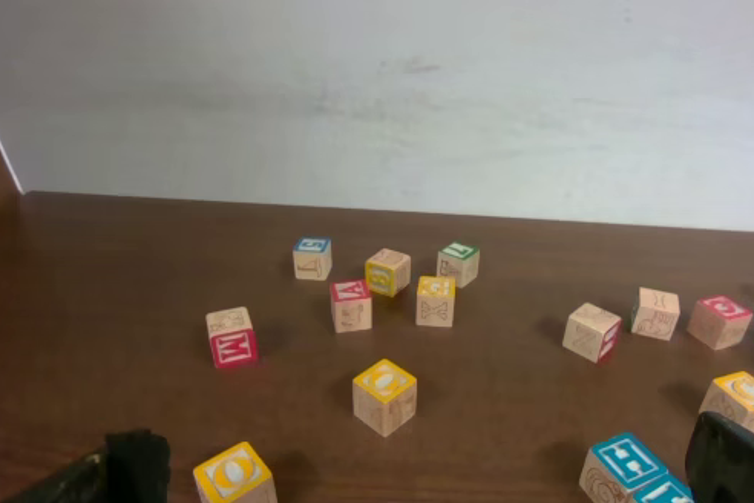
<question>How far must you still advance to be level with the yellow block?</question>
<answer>10.7cm</answer>
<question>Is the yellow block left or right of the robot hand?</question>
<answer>Left</answer>
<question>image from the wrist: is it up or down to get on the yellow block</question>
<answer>Down</answer>
